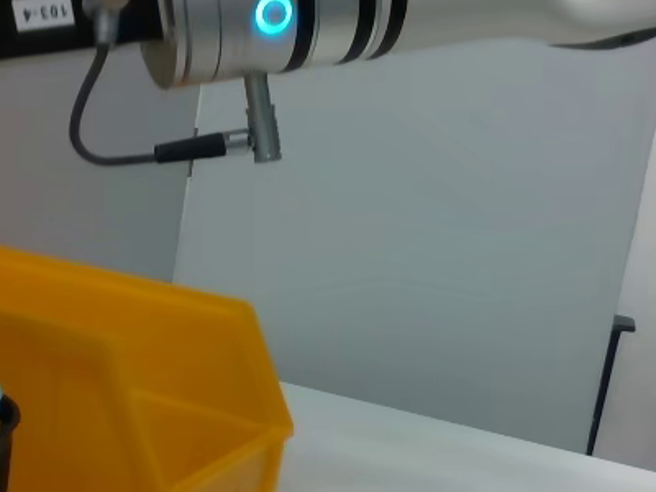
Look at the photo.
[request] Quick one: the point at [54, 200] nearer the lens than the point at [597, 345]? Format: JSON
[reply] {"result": true}
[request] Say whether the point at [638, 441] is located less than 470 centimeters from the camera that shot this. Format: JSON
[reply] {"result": true}
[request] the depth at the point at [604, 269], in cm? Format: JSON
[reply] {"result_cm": 89.1}
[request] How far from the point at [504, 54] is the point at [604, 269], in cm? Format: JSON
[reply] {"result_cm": 20.6}
